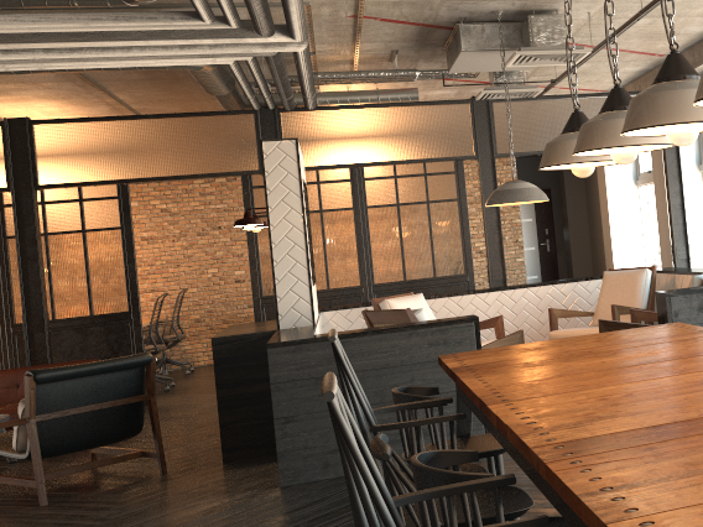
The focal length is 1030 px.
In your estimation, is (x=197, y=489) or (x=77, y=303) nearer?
(x=197, y=489)

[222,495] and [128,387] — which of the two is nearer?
[222,495]

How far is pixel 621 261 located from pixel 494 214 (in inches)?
168

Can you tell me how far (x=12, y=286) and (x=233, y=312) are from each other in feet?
13.3

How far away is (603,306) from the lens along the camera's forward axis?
9.30m

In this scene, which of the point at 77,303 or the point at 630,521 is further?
the point at 77,303

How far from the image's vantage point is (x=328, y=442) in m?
6.53

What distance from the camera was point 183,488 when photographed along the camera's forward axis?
7027 mm

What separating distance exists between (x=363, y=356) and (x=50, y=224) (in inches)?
235

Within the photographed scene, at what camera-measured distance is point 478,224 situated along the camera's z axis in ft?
50.9

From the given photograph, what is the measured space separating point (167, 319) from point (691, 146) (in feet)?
24.3

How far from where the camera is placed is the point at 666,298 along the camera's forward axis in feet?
21.5

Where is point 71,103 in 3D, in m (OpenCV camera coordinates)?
(-2.66, -1.66, 12.31)

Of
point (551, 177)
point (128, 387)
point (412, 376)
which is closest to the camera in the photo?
point (412, 376)

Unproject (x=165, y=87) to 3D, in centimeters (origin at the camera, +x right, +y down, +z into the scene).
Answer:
(-171, -175, 1151)

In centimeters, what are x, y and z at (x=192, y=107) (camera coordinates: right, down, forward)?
(-166, -177, 1300)

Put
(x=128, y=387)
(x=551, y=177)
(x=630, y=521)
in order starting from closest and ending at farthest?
(x=630, y=521) → (x=128, y=387) → (x=551, y=177)

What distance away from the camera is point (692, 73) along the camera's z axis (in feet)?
9.27

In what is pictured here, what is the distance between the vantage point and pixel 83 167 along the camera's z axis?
35.1 ft

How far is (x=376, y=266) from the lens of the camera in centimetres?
1178

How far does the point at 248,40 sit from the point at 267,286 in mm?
4813

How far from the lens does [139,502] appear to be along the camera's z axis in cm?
681

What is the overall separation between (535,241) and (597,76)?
634 cm
